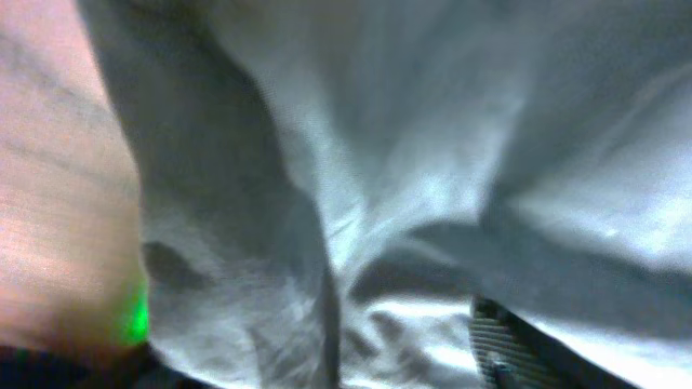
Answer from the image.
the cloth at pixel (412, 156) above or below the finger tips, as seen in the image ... above
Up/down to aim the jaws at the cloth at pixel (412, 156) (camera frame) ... up
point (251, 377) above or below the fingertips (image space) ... below
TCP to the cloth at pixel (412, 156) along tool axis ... 3.4 cm
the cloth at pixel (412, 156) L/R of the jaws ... right
